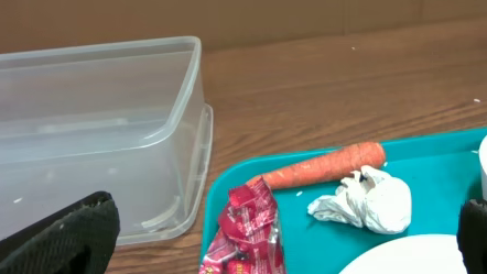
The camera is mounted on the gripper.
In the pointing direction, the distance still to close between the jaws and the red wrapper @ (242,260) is 9.6 cm.
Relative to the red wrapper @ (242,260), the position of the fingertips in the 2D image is higher.
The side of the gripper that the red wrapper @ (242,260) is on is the left.
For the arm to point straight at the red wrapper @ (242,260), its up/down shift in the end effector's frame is 14.4 cm down.
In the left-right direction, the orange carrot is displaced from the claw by 3.7 cm right.
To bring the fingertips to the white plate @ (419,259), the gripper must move 8.9 cm right, 14.1 cm down and 9.5 cm forward.
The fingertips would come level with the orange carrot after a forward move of 18.2 cm.
